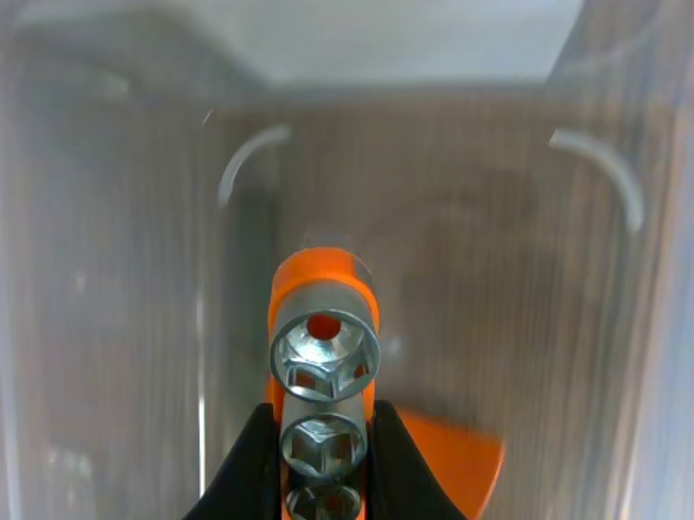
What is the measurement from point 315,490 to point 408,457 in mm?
18

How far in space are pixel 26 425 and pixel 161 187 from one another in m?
0.155

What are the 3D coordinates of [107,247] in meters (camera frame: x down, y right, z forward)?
(-0.006, -0.110, 0.210)

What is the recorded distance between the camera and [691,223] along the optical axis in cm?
14.8

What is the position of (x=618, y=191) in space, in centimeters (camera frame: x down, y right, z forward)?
(-2.2, 8.6, 15.2)

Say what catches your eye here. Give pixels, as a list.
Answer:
- orange socket rail (323, 263)

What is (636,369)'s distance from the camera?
0.158 meters

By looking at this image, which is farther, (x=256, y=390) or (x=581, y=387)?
(x=256, y=390)

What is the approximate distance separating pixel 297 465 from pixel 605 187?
0.132 m

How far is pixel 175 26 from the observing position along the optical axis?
0.612 ft

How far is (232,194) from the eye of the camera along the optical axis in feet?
0.621

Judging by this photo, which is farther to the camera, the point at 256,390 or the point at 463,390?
the point at 256,390

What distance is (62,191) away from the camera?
8.39 inches

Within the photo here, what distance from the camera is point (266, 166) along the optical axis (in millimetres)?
184

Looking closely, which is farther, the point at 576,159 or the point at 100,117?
the point at 100,117

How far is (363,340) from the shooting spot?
0.253 feet

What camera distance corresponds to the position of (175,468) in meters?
0.216

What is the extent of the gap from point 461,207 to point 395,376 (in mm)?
68
